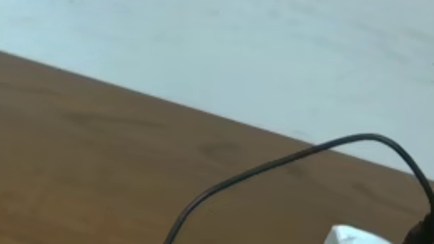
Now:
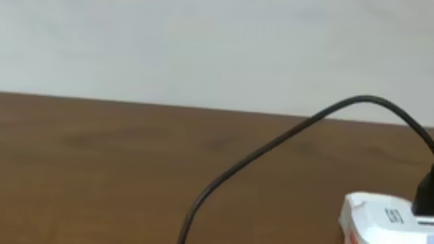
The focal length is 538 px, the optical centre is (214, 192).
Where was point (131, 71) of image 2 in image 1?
[142, 61]
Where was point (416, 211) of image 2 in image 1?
out of view
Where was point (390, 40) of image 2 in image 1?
[398, 85]
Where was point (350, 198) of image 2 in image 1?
[337, 230]
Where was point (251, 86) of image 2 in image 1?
[256, 101]
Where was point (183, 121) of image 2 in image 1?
[184, 121]
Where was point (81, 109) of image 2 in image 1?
[85, 88]
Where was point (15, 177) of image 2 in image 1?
[9, 142]
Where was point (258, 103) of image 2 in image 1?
[259, 118]
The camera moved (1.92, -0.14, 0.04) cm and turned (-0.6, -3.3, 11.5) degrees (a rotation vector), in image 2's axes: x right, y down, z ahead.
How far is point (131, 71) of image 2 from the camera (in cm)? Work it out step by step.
Same point in image 1: (142, 61)
Lens distortion: small
Corrected for the turn = (142, 61) rotated by (0.6, 3.3, -11.5) degrees = (148, 70)
Parallax in x = 148 − 131 = 17 px
Pixels from centre = 148 − 214 = -66 px
Depth = (focal length × move right − pixels from centre × move ahead) ÷ parallax = (538 × 1.92 − (-66) × 0.04) ÷ 17 = (1032.96 − (-2.64)) ÷ 17 = 1035.6 ÷ 17 = 60.9 cm
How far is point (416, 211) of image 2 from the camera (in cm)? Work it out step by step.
Same point in image 1: out of view, so can't triangulate
Depth ≈ 35.2 cm
